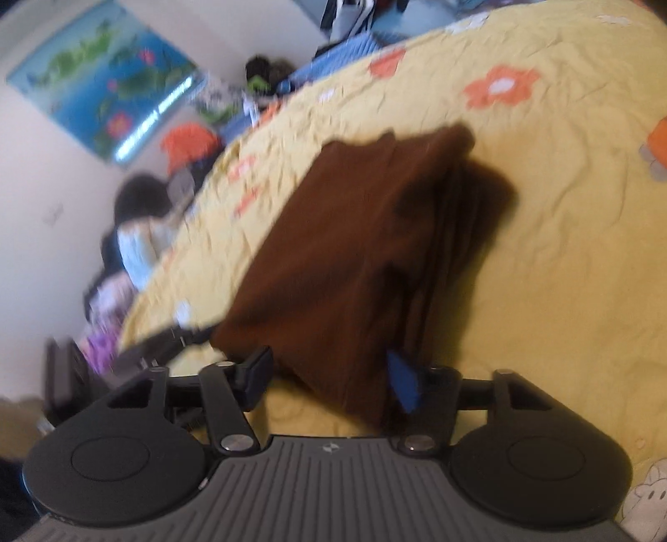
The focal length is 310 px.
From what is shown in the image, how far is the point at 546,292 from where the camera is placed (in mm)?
143

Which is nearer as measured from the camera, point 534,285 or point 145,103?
point 534,285

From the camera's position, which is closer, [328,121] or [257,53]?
[328,121]

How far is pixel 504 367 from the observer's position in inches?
5.57

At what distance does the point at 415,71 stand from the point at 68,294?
7.615 feet

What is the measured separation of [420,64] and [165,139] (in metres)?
1.58

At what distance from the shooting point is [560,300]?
135 millimetres

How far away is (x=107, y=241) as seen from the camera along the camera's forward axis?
1.03 metres

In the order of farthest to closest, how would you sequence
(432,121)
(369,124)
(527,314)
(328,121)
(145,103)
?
(145,103), (328,121), (369,124), (432,121), (527,314)

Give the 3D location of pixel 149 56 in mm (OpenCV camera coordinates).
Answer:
(-1527, -1883, 1783)

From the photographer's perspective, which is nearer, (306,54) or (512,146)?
(512,146)

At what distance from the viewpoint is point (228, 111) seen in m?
2.17

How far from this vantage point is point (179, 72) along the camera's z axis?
6.638ft

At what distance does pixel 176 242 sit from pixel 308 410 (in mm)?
659

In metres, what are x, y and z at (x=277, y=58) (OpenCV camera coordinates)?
(-0.508, -2.140, 2.431)

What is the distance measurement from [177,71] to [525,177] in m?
2.90

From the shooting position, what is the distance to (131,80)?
1.73 metres

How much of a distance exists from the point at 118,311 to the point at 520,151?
1080mm

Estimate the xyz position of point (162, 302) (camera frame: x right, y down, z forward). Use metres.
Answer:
(-0.335, 0.046, 0.562)

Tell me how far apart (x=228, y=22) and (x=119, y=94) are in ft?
4.16

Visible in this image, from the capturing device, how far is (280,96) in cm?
103.8

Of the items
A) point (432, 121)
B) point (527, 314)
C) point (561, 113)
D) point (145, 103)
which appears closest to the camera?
point (527, 314)

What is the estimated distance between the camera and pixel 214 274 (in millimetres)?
456
